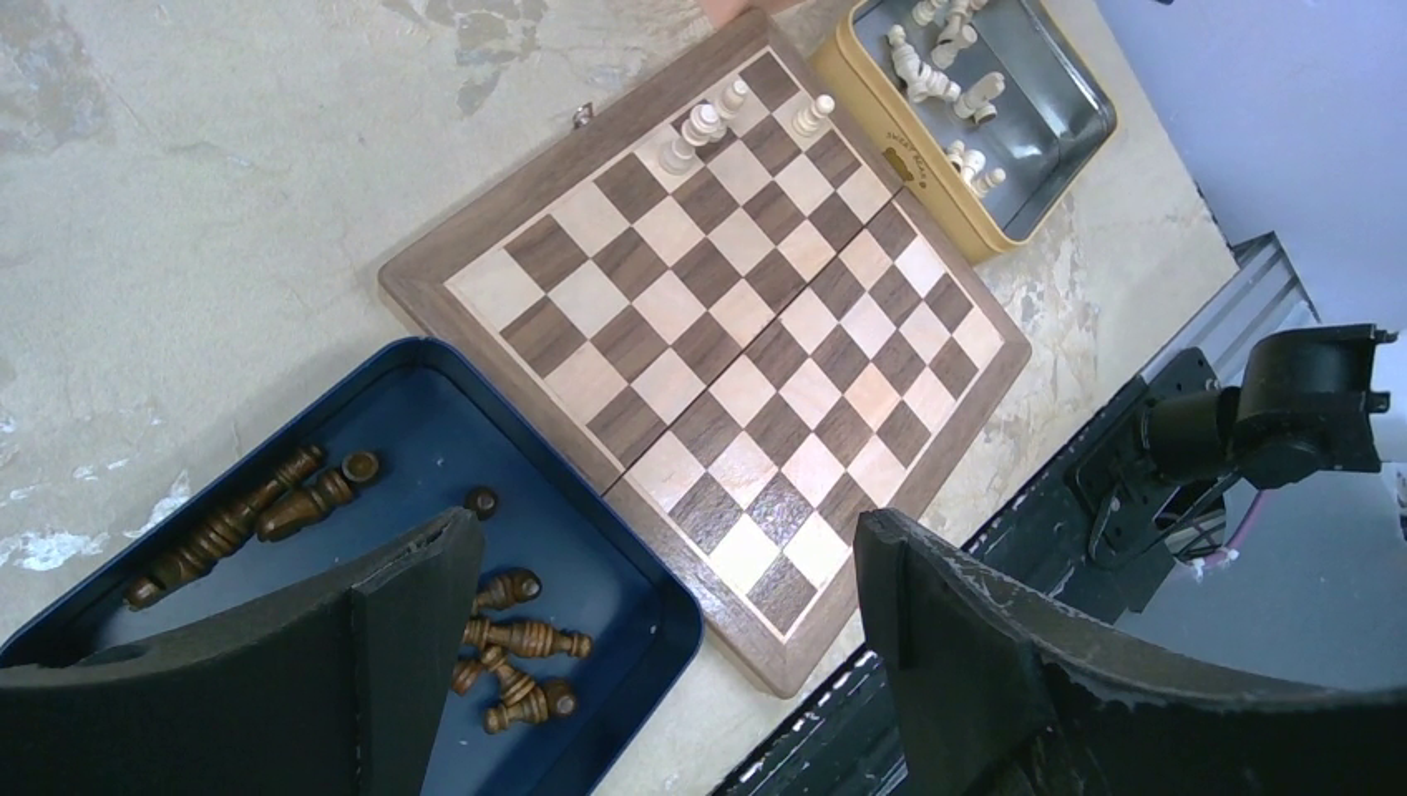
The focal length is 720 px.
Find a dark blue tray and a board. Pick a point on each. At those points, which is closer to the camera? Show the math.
Dark blue tray: pixel (417, 410), depth ≈ 32.9 cm
Board: pixel (730, 322), depth ≈ 38.5 cm
Comparison: 32.9 < 38.5
Closer: dark blue tray
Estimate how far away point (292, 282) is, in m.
0.321
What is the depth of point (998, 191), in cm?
52.1
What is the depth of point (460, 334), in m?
0.324
